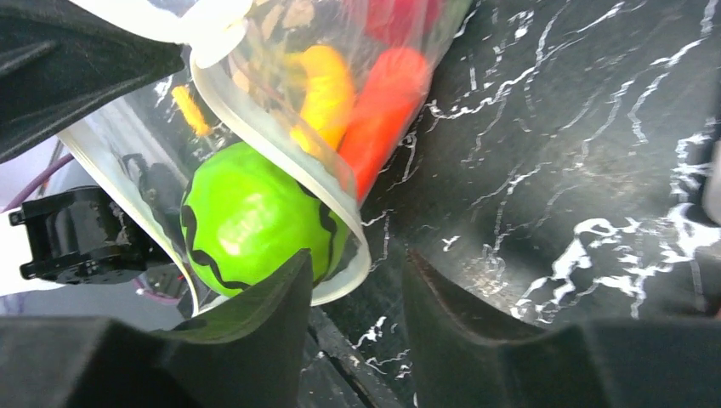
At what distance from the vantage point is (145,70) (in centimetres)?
13.0

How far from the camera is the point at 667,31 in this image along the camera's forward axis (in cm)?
22.7

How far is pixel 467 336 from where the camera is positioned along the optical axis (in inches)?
2.50

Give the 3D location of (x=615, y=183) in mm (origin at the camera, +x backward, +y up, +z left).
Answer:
(-240, 16, -167)

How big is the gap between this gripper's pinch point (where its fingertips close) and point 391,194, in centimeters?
16.9

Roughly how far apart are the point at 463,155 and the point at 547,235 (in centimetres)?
8.4

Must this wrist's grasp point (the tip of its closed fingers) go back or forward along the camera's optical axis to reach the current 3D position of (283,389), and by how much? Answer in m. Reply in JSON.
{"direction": "back", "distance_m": 0.057}

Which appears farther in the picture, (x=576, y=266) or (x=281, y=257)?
(x=576, y=266)

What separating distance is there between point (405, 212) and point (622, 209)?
151 millimetres

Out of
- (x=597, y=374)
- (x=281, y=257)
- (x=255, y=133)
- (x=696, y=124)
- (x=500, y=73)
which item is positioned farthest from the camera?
(x=500, y=73)

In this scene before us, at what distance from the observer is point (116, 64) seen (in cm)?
12.5

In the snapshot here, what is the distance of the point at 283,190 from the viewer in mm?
156

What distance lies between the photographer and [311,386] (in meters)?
0.354

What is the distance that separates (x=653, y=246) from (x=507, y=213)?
89mm

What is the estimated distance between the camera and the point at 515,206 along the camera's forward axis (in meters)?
0.268

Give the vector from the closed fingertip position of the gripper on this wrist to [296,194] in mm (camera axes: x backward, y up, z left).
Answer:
(-8, 25, 26)

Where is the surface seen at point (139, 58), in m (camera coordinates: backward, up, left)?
(-0.126, 0.052, 0.077)

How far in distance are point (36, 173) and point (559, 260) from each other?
28.64 inches

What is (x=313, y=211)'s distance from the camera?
0.530 feet

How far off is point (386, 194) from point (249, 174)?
0.571ft

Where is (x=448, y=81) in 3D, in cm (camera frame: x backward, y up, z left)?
(-29.0, 10.0, -6.9)

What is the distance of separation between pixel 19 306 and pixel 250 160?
745 mm

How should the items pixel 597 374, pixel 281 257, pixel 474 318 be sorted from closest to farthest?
pixel 597 374, pixel 474 318, pixel 281 257

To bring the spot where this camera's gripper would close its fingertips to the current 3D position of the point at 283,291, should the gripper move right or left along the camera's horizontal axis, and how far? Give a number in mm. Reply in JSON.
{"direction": "left", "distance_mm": 19}

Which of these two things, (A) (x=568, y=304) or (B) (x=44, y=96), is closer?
(B) (x=44, y=96)

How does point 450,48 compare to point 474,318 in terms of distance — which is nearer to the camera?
point 474,318

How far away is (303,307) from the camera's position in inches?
4.75
